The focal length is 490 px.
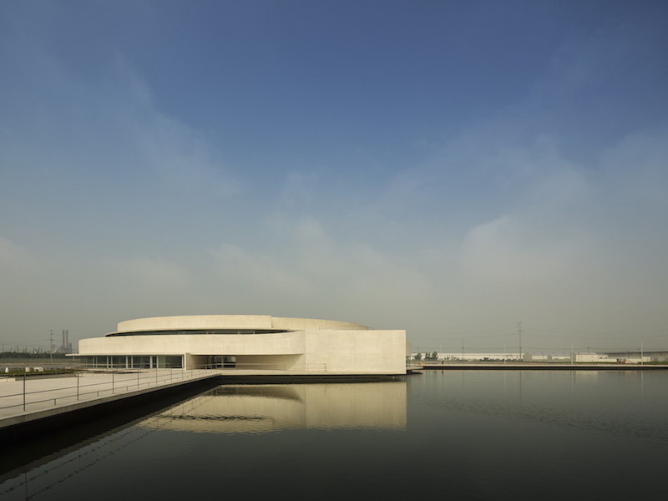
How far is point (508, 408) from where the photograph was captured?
3090 cm

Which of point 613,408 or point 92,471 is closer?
point 92,471

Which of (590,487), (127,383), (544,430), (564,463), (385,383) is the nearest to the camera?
(590,487)

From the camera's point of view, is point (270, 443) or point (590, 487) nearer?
point (590, 487)

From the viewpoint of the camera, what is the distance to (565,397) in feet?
122

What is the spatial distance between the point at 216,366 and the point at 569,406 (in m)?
39.3

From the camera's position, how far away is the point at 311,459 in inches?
698

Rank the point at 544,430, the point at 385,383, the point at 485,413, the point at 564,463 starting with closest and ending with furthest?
the point at 564,463 → the point at 544,430 → the point at 485,413 → the point at 385,383

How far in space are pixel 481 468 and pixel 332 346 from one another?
37671mm

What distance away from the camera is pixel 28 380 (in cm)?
3923

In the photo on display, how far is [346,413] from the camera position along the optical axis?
28447 mm

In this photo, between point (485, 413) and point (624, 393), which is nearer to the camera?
point (485, 413)

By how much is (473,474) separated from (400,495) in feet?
11.2

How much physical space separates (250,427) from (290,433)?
7.94ft

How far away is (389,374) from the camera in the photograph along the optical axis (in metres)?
51.5

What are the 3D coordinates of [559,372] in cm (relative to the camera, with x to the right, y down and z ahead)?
(3328, 1813, 7177)

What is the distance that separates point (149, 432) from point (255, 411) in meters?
7.46

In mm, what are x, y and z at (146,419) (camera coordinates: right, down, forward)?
(-10210, 9252, 26847)

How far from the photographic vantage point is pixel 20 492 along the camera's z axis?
14318 mm

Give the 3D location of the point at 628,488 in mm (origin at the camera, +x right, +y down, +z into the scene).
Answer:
(8900, 7205, 14697)

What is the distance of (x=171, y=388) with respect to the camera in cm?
3643

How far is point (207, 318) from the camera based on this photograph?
58386 mm

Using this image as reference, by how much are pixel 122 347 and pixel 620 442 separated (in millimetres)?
51966
